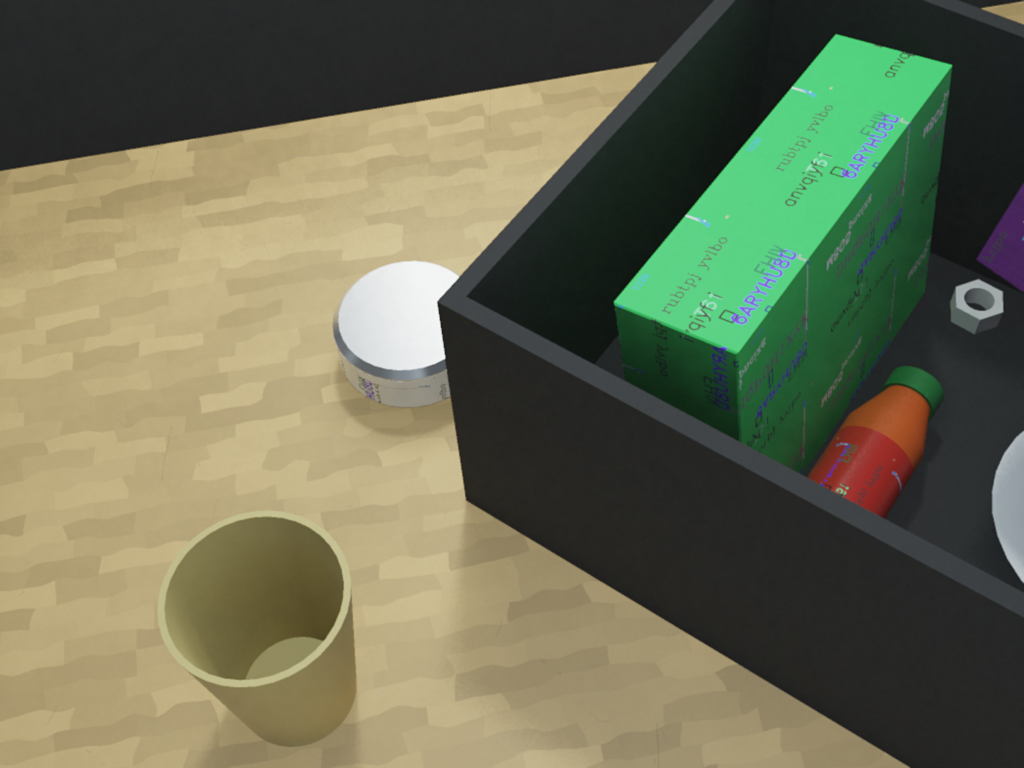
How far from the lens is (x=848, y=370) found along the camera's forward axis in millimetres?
688

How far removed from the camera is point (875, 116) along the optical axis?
24.45 inches

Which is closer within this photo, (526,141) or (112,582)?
(112,582)

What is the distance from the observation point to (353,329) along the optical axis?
0.730 m

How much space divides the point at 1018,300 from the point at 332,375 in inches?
15.71

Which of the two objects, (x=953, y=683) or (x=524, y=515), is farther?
(x=524, y=515)

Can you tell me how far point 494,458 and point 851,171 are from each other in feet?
0.708

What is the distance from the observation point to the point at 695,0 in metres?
1.064

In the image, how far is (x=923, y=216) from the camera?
0.695 metres

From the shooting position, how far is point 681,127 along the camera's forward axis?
690mm

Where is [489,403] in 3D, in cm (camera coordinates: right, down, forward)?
(-1.0, 0.9, 60.4)

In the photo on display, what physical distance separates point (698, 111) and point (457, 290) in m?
0.209

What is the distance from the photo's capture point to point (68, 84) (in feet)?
3.326

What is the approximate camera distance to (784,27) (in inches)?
28.73

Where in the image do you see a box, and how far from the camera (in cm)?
(797,256), 57.2 cm

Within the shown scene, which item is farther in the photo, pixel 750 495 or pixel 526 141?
pixel 526 141

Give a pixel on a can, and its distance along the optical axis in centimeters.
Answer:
(395, 334), 72.7 centimeters

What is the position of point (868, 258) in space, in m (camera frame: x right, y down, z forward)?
(0.174, -0.061, 0.642)

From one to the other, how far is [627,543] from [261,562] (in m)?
0.171
